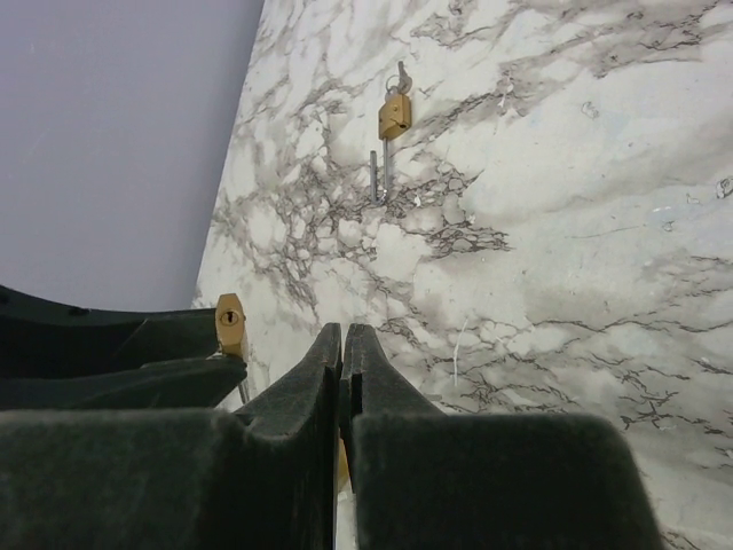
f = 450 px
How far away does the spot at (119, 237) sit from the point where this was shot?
65.5 cm.

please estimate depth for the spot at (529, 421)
3.4 cm.

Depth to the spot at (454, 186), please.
30.2 cm.

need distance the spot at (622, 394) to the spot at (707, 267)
6.4 cm.

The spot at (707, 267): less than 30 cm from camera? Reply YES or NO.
YES.

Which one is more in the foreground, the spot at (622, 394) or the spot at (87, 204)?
The spot at (622, 394).

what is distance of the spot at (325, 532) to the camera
7.3 cm.

